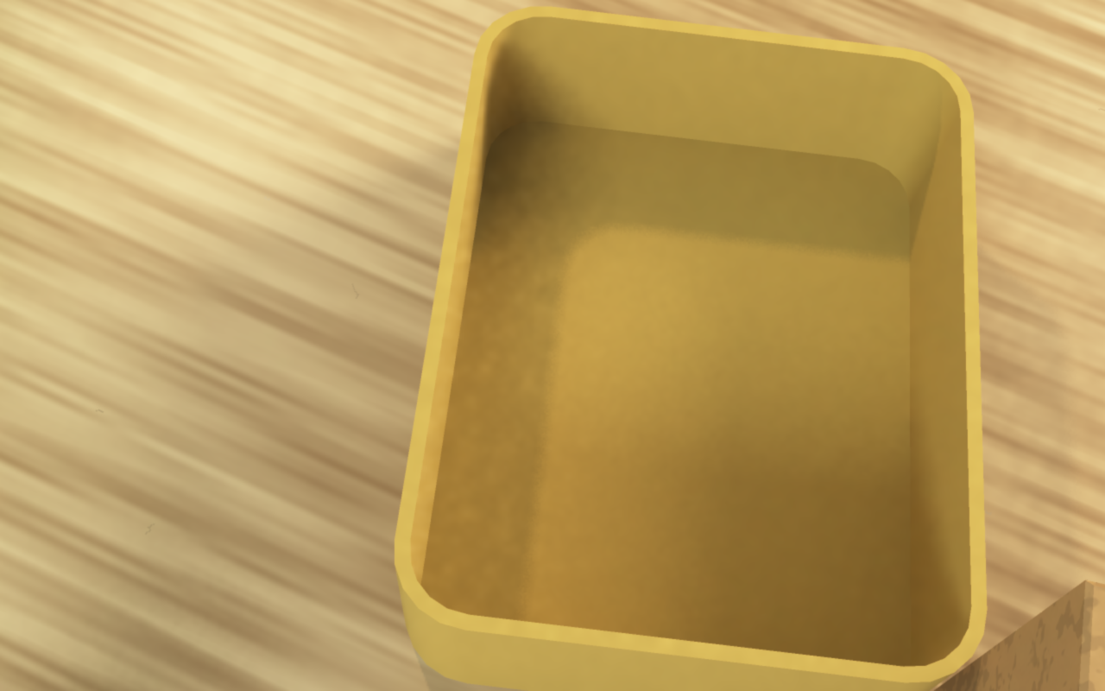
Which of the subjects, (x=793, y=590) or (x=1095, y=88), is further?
(x=1095, y=88)

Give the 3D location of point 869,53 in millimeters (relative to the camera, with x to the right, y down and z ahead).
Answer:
(58, -53, 257)

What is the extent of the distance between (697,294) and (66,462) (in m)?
0.121

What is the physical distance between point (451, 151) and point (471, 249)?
2.6 centimetres

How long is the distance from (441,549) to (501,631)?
0.136 ft

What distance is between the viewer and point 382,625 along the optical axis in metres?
0.244

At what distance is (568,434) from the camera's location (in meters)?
0.258

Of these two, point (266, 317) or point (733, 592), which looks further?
point (266, 317)

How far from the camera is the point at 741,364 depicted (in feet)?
0.871

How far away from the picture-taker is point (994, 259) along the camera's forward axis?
0.923ft

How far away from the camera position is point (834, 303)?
272 millimetres

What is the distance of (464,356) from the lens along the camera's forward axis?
0.864ft

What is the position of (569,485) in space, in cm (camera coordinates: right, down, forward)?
(0.3, 2.5, 25.3)

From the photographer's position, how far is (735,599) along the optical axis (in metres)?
0.246

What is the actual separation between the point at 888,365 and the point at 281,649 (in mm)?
123

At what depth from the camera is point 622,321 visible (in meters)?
0.268

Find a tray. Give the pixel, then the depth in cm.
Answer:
(700,368), 26.5 cm

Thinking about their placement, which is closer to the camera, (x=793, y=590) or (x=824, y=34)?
(x=793, y=590)
